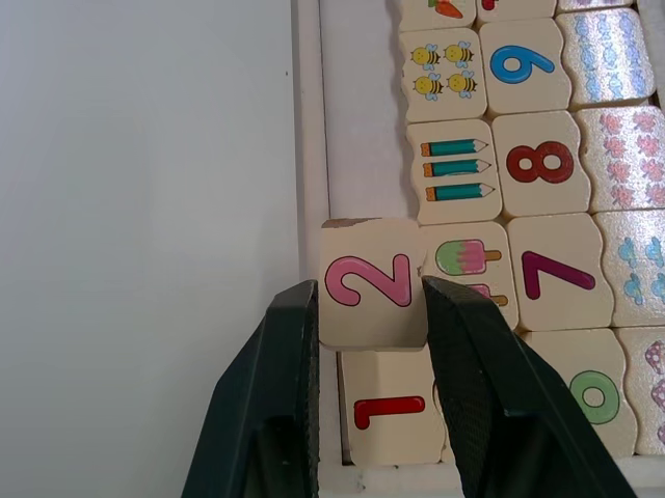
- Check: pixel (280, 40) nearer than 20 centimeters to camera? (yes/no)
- Yes
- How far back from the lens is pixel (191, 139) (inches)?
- Relative to the camera, pixel (191, 139) sits at a depth of 5.9 inches.
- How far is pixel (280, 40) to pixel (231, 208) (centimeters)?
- Taking depth into account, pixel (280, 40) and pixel (231, 208) are 6.8 centimeters apart.
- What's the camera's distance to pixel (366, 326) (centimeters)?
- In this image, the depth of pixel (366, 326) is roughly 9.5 centimeters.
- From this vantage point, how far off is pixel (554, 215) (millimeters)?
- Along the camera's viewing axis, pixel (554, 215) is 129 millimeters out.
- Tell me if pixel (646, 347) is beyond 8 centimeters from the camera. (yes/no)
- Yes
